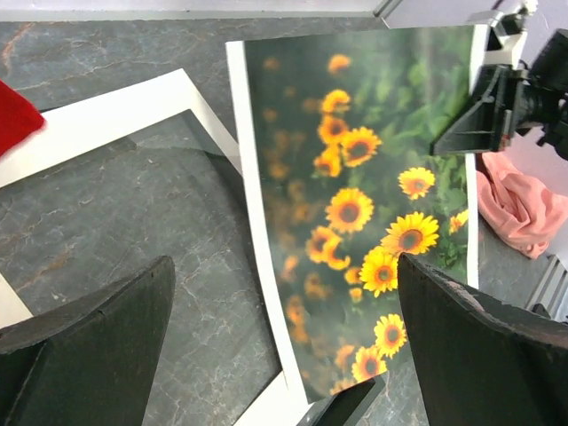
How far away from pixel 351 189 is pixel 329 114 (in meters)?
0.09

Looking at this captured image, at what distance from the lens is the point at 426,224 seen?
0.46 m

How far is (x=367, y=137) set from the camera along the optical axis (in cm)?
42.1

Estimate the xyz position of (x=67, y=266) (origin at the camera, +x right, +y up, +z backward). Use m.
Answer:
(-0.199, -0.049, -0.353)

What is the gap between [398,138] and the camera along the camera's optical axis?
0.43 m

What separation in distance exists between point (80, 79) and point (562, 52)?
1.831 ft

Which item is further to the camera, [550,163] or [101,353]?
[550,163]

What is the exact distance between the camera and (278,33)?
0.68m

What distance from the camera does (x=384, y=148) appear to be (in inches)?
16.88

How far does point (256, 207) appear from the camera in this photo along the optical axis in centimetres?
41.4

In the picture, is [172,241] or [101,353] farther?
[172,241]

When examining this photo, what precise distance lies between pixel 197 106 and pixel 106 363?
1.505ft

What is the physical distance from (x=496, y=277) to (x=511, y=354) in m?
0.75

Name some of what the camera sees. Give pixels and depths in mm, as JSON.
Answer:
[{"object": "mat", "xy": [67, 133], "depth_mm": 380}]

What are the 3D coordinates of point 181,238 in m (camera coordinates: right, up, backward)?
(-0.112, -0.028, -0.423)

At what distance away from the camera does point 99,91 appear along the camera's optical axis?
1.462 feet

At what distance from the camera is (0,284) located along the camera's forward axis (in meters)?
0.32

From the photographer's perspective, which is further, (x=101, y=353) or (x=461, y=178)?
(x=461, y=178)
